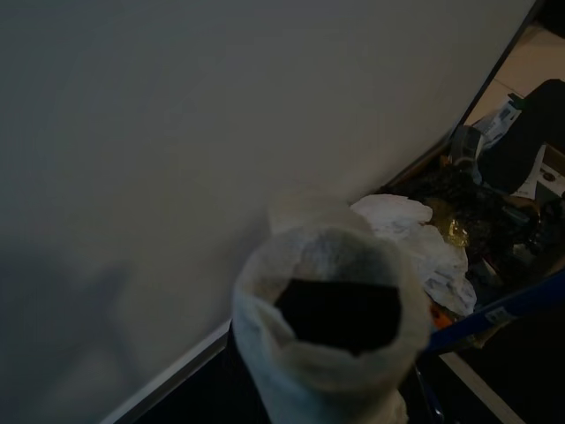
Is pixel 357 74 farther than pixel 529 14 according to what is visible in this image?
No

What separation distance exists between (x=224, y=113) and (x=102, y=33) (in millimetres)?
96

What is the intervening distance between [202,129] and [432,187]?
19.42 inches

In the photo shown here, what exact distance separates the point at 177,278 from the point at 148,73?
0.23 m

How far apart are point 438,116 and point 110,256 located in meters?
0.54

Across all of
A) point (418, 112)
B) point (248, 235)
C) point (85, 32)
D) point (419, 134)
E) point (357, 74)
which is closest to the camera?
point (85, 32)

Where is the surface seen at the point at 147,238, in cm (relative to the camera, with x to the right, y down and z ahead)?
(-10.6, 2.4, 28.5)

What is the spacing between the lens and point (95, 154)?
197 millimetres

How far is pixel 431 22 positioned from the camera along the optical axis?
34.7 cm

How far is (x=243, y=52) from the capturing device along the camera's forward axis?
0.22 m

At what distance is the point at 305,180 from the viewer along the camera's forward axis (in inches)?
16.13

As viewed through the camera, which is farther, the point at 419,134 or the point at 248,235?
the point at 419,134

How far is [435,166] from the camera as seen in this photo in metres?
0.72

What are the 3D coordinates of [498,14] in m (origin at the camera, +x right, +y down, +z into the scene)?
(0.272, -0.243, 0.451)

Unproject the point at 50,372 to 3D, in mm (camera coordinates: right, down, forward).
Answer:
(-213, 152, 330)

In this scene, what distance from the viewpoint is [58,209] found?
0.21m

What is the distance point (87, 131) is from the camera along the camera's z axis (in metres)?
0.18

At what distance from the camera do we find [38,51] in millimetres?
145

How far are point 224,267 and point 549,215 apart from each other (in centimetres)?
64.8

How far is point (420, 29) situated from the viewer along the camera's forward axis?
342 mm

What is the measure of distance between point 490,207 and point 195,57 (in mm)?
602

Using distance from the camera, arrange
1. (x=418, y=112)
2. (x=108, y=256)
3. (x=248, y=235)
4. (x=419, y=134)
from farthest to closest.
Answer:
(x=419, y=134), (x=418, y=112), (x=248, y=235), (x=108, y=256)

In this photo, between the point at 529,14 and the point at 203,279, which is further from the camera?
the point at 529,14
